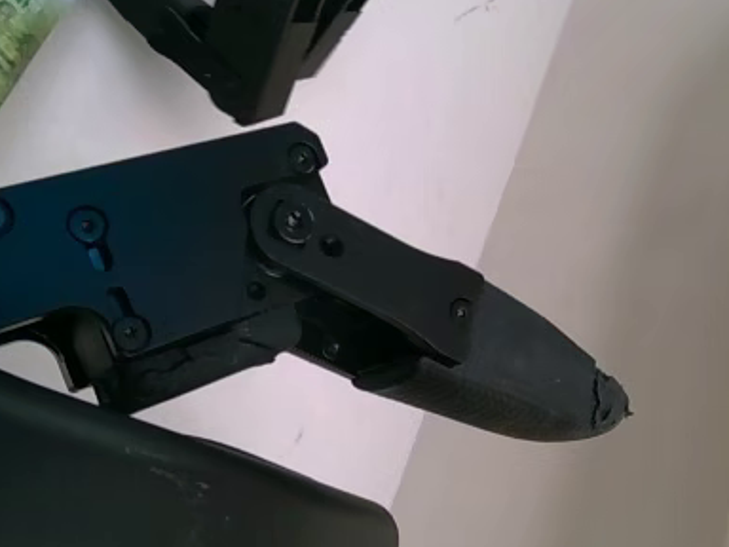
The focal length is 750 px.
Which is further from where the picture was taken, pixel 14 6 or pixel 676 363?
pixel 676 363

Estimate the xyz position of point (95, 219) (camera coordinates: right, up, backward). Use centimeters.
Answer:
(-2.8, 0.6, -7.8)

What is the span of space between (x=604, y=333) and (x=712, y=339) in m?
0.101

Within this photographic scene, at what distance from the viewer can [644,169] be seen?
2.639 feet

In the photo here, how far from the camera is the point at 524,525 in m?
0.664

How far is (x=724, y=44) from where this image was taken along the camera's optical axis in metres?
0.849

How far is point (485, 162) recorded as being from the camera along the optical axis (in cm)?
64.5

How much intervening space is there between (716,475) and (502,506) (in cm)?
19.6

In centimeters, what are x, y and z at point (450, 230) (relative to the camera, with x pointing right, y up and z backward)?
(6.9, 3.4, -60.5)

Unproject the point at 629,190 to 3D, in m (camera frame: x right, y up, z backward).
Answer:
(0.279, 0.086, -0.798)

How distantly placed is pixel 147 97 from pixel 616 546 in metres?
0.573

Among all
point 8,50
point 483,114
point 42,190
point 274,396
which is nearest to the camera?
point 42,190

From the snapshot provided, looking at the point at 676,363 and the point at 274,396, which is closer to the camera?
the point at 274,396

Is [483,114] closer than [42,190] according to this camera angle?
No

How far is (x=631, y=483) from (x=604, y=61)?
465mm

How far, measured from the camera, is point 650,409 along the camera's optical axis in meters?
0.703

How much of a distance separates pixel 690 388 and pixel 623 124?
0.297 metres

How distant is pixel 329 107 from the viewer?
0.393 m

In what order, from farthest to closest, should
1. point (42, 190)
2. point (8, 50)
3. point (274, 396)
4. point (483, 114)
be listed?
point (483, 114) > point (274, 396) > point (8, 50) > point (42, 190)

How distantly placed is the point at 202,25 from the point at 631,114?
0.686 m

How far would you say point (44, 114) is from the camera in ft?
0.778

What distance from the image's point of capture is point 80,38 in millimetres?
244

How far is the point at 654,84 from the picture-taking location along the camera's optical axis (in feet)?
2.757
